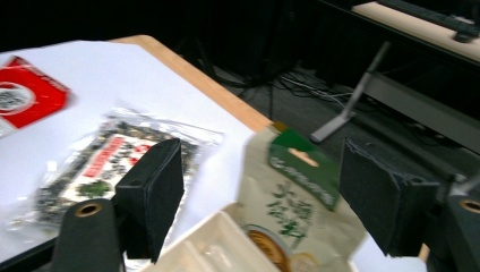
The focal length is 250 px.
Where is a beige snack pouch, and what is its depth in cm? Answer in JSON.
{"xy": [290, 212], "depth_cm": 23.1}
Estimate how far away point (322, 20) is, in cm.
187.8
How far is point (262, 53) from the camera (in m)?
1.620
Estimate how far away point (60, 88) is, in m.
0.424
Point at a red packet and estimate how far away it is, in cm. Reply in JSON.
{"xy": [34, 94], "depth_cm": 41.3}
